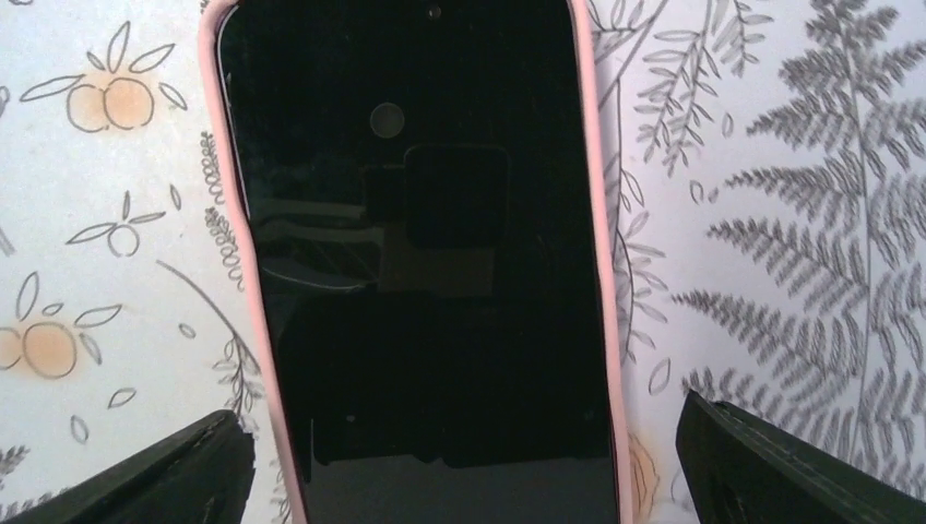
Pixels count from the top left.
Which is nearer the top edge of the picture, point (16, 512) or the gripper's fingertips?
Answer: The gripper's fingertips
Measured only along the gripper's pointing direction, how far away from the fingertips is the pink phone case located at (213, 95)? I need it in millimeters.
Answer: 26 mm
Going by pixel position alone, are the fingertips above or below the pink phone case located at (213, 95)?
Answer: Below
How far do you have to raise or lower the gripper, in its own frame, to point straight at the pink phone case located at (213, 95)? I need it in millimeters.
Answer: 62 mm up
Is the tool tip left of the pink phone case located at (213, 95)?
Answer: No
